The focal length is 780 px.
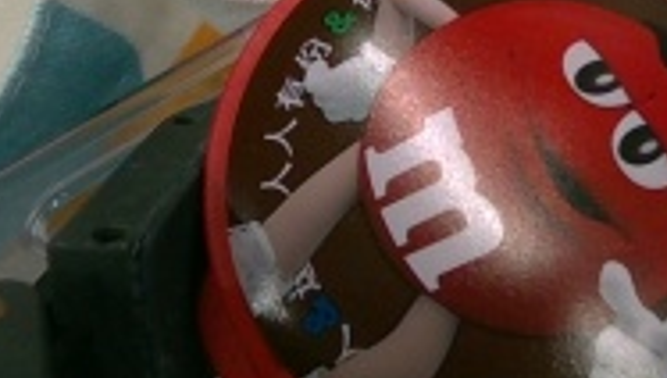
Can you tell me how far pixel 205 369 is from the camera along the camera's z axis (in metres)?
0.086

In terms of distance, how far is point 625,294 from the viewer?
0.074m

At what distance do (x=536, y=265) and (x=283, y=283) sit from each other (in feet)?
0.082

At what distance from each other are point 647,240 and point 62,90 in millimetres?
71

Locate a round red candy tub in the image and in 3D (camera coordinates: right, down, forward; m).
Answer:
(529, 205), at (0.020, 0.002, 0.077)

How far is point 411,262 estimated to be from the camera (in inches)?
3.05

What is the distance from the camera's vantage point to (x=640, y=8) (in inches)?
3.15

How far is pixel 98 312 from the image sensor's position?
0.235 ft

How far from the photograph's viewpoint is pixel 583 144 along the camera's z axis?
0.078 metres

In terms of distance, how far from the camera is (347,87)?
82 millimetres

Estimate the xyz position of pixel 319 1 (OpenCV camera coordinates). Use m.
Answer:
(-0.001, -0.021, 0.084)

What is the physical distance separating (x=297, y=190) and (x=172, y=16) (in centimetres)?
4.7

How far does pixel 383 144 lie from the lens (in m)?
0.080

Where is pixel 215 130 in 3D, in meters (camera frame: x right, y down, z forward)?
(-0.012, -0.006, 0.083)
